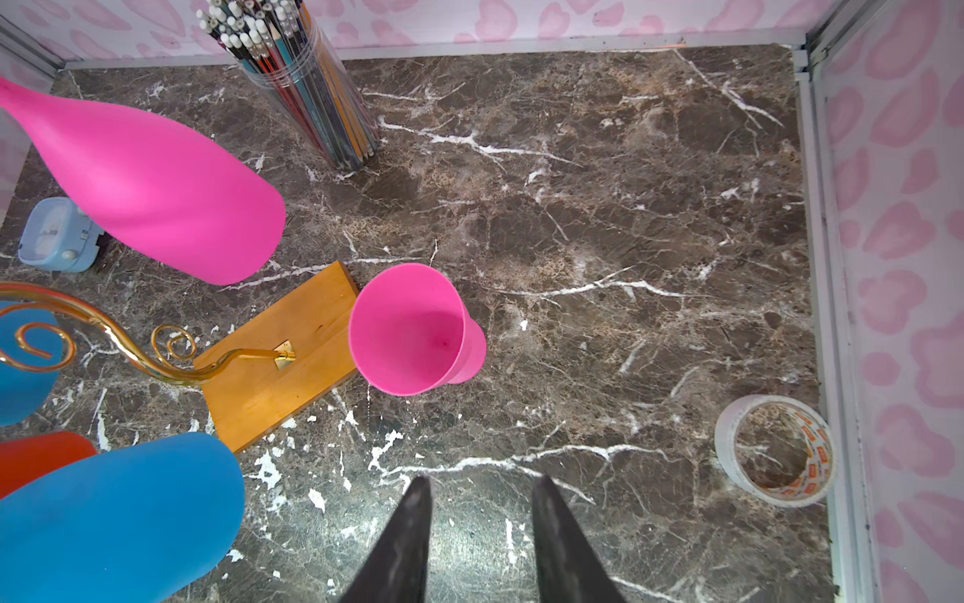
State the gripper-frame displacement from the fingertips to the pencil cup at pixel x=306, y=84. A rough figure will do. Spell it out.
Left by seventeen centimetres; up by twelve centimetres; forward by thirty-three centimetres
